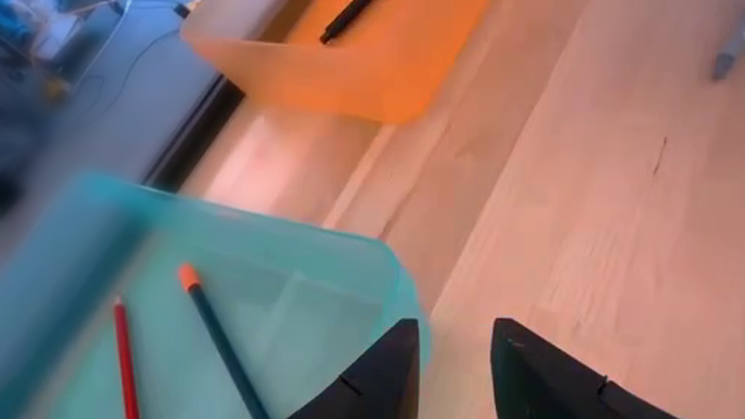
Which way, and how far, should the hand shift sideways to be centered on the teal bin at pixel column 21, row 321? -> Around 0.26 metres to the left.
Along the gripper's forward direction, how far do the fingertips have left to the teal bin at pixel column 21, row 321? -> It's 0.17 metres.
